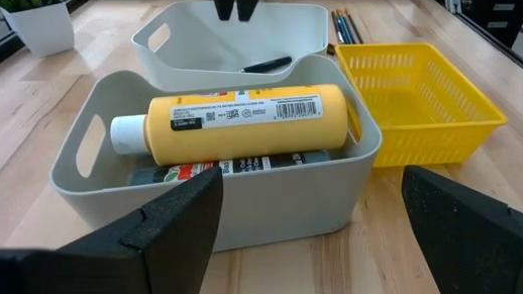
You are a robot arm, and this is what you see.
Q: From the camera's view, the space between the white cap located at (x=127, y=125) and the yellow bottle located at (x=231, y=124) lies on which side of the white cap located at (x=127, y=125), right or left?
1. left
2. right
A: 2.
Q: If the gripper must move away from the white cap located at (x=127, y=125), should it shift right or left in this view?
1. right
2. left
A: 1.
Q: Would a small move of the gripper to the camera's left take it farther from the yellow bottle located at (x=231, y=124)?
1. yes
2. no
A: 2.
